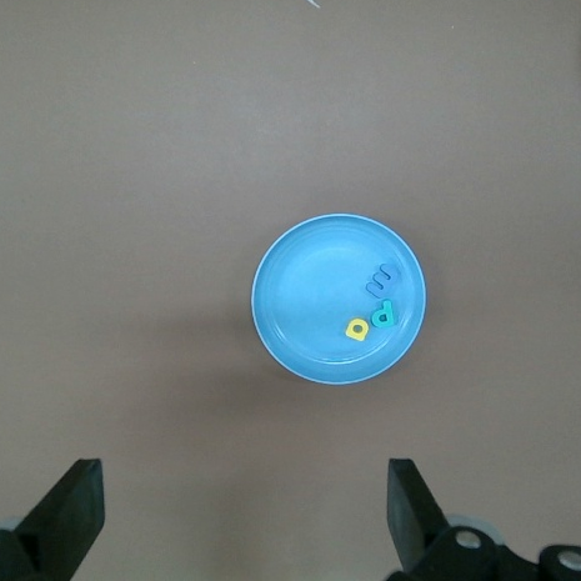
> How much should the hand move in the plane normal to the approach direction to point right at the blue plate at x=339, y=292?
Right 8.1 cm, then up 2.0 cm.
> how far in front of the tool tip is the blue plate at x=339, y=292, along the approach
40.5 cm.
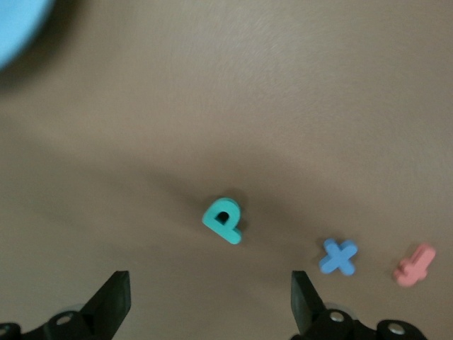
> How much should the hand move in the plane normal to the approach direction to point right at the blue plate at x=23, y=17?
Left 10.7 cm, then up 15.1 cm.
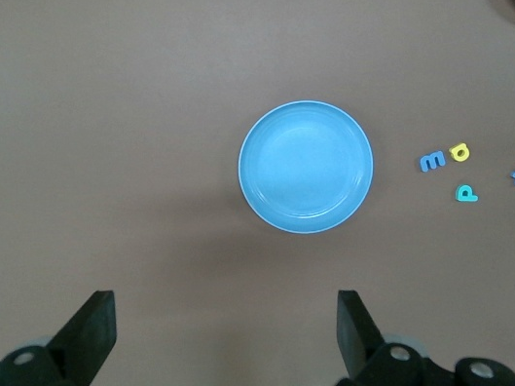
> How much should the hand move in the plane normal to the approach direction to point right at the blue plate at x=305, y=167?
Right 9.1 cm, then up 1.0 cm.
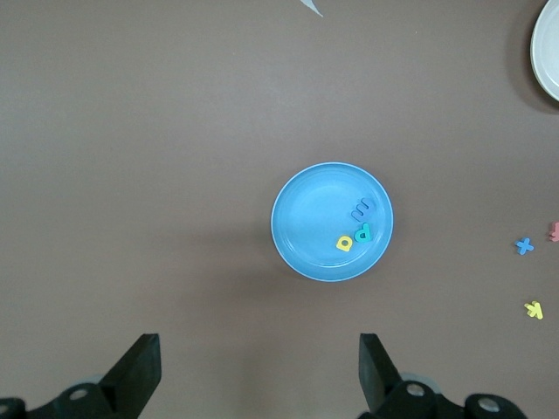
> How much should the hand move in the plane normal to the approach direction to point right at the blue plate at x=327, y=204?
Right 8.4 cm, then up 4.2 cm.
